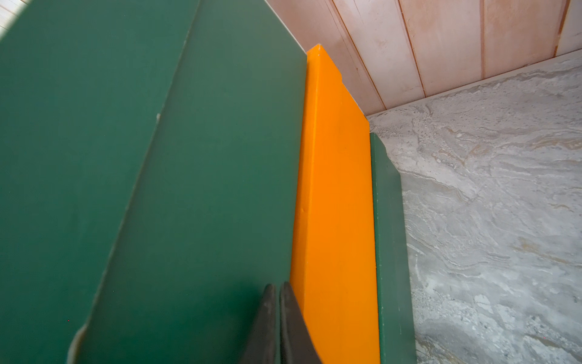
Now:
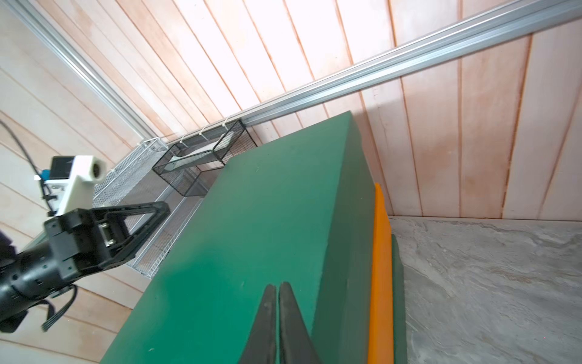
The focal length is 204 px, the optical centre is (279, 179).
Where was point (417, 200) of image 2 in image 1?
[415, 74]
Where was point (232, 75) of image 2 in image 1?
out of view
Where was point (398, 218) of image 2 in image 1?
[390, 111]
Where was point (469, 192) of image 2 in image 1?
[501, 24]
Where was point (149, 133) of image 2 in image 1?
hidden
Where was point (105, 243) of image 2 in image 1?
out of view
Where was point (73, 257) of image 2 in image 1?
moved
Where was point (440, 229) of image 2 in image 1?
[452, 106]
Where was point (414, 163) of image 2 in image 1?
[400, 5]
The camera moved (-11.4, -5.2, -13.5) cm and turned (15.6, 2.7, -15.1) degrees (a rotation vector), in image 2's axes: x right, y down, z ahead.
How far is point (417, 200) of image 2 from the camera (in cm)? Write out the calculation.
Same point in image 1: (415, 74)
Lens distortion: small, but non-square pixels can throw off triangulation
Depth by eye ≈ 50.2 cm
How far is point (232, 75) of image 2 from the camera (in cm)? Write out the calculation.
Same point in image 1: out of view, so can't triangulate
Depth by eye ≈ 47.7 cm
